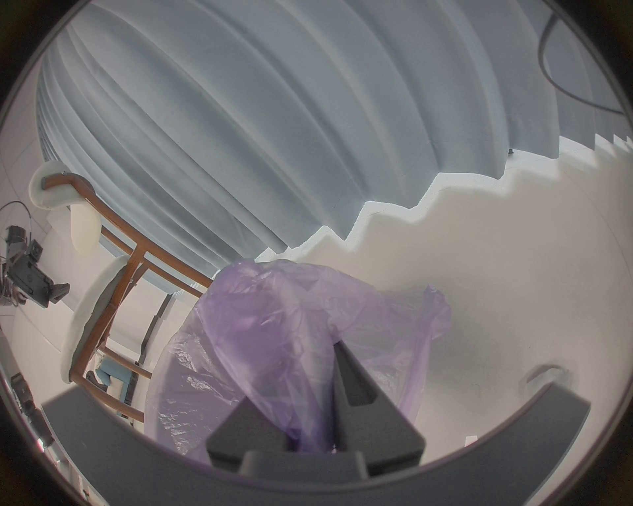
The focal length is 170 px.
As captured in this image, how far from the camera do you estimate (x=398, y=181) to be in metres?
0.32

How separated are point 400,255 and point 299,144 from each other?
1.009 feet

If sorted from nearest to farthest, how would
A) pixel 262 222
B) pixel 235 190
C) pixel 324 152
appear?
pixel 324 152 < pixel 235 190 < pixel 262 222

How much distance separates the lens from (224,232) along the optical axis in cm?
59.0

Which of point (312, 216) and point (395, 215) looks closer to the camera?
point (395, 215)

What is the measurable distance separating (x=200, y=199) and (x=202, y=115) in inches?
11.27

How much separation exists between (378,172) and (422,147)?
4.53 inches

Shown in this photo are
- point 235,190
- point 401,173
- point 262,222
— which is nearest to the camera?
point 401,173

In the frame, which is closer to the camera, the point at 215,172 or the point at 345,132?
the point at 345,132

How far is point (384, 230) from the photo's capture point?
15.25 inches

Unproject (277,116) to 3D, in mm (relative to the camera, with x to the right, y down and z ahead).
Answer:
(-76, -273, 276)

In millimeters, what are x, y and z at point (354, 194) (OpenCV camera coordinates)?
(104, -159, 433)

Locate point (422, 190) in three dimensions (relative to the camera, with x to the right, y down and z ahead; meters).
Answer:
(0.245, -0.145, 0.338)

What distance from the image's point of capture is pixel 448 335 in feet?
0.64

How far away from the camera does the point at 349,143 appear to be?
0.33 metres

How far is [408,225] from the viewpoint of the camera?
348 mm

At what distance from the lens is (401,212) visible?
38.1 cm

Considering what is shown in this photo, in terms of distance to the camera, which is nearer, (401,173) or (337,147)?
(401,173)

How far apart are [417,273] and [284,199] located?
38.1 cm

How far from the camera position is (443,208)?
308 mm

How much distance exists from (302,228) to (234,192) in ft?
0.74

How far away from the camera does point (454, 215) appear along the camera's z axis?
0.28 m

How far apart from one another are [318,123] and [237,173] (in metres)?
0.23
